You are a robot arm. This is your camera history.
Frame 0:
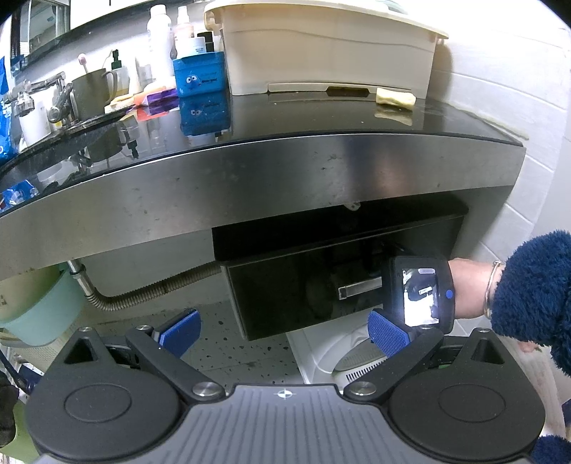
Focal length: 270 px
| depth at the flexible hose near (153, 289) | 24.6 inches. |
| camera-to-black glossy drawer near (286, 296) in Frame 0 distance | 16.5 inches. |
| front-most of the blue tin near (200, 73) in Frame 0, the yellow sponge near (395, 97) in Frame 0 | The yellow sponge. |
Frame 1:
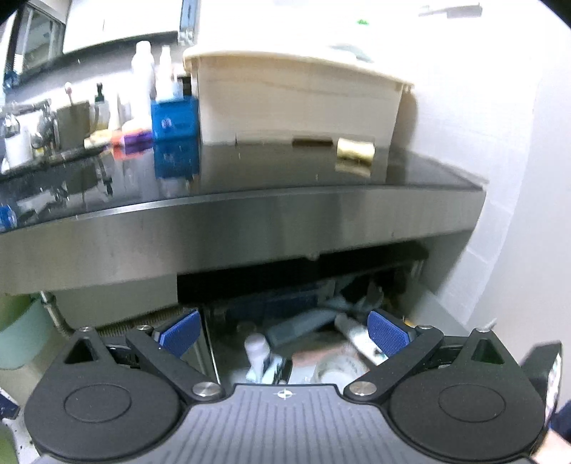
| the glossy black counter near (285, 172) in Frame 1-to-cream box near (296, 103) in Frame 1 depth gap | 4.7 inches. |
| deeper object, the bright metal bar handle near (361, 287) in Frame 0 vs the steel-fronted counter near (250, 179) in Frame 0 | The bright metal bar handle. |
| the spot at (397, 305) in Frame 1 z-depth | 21.9 inches. |
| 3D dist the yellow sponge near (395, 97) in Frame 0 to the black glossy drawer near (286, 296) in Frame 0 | 13.2 inches. |
